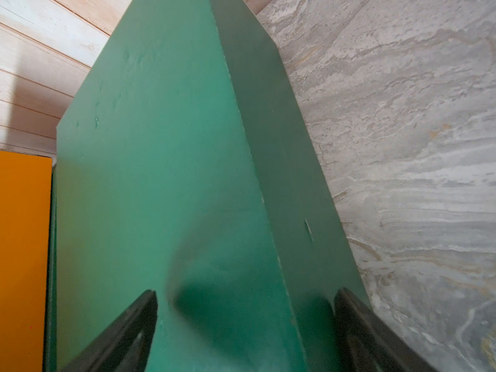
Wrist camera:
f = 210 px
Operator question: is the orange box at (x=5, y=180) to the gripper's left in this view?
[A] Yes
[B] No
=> A
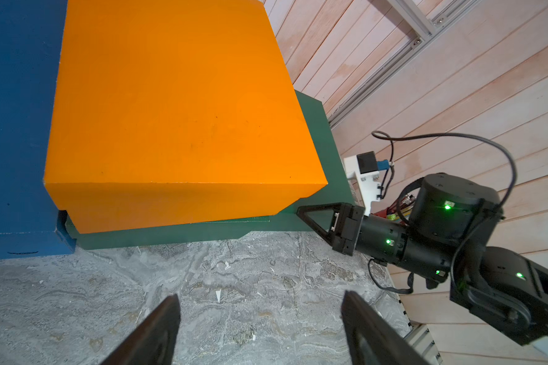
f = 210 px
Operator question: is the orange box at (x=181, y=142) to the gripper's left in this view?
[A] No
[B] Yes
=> B
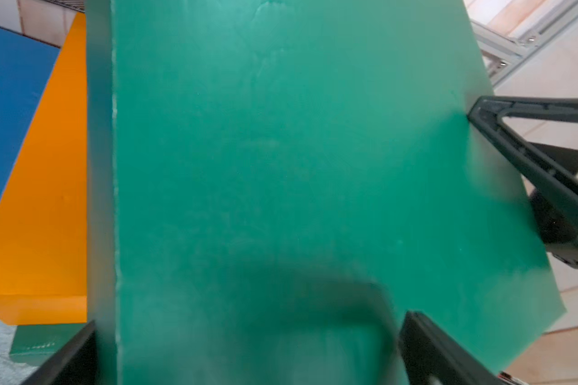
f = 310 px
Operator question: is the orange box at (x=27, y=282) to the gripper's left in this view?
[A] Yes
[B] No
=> A
